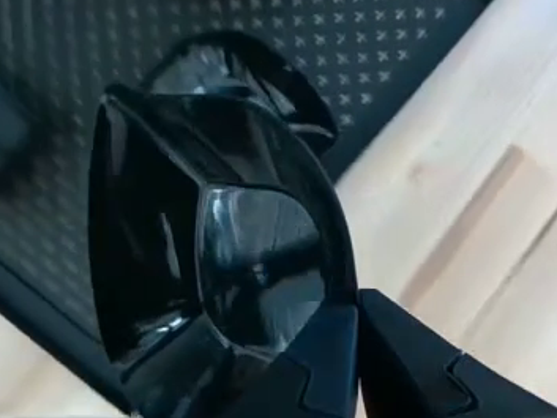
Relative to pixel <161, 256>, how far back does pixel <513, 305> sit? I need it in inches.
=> Approximately 5 inches
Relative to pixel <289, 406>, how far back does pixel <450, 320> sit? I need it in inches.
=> Approximately 9 inches
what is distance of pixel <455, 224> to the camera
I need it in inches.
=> Approximately 11 inches
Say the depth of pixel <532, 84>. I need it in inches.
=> Approximately 11 inches
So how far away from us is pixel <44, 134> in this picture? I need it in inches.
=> Approximately 12 inches
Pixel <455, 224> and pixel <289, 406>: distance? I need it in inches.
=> Approximately 10 inches
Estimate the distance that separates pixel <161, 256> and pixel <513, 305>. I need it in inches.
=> Approximately 9 inches
